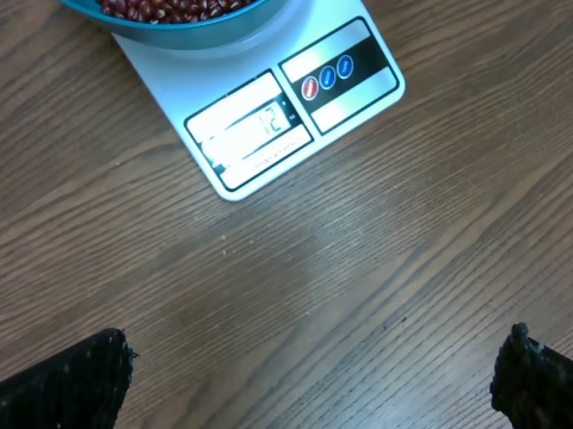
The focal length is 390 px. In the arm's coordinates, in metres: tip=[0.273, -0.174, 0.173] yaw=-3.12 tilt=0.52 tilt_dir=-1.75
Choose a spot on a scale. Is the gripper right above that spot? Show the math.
Scale: pixel (262, 97)
Going straight down, the gripper lands at: (289, 274)
Error right in the picture ≈ -0.020 m
Error up in the picture ≈ 0.119 m
Picture right, in the arm's axes = (cos(yaw), sin(yaw)) = (cos(-3.12), sin(-3.12)) = (-1.000, -0.022)
Picture up, in the arm's axes = (-sin(yaw), cos(yaw)) = (0.022, -1.000)
Move = error right · picture right + error up · picture up = -0.020 · (-1.000, -0.022) + 0.119 · (0.022, -1.000) = (0.023, -0.119) m
Target = tip + move = (0.273, -0.174) + (0.023, -0.119) = (0.296, -0.293) m
Distance to move = √(0.023² + (-0.119)²) = 0.121 m
Lined up (within 0.02 m)? 0.121 ≥ 0.02, so no
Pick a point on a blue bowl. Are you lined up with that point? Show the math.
Blue bowl: pixel (203, 35)
Going straight down, the gripper lands at: (289, 274)
Error right in the picture ≈ -0.049 m
Error up in the picture ≈ 0.132 m
Picture right, in the arm's axes = (cos(yaw), sin(yaw)) = (cos(-3.12), sin(-3.12)) = (-1.000, -0.022)
Picture up, in the arm's axes = (-sin(yaw), cos(yaw)) = (0.022, -1.000)
Move = error right · picture right + error up · picture up = -0.049 · (-1.000, -0.022) + 0.132 · (0.022, -1.000) = (0.052, -0.131) m
Target = tip + move = (0.273, -0.174) + (0.052, -0.131) = (0.325, -0.305) m
Distance to move = √(0.052² + (-0.131)²) = 0.141 m
Lined up (within 0.02 m)? 0.141 ≥ 0.02, so no
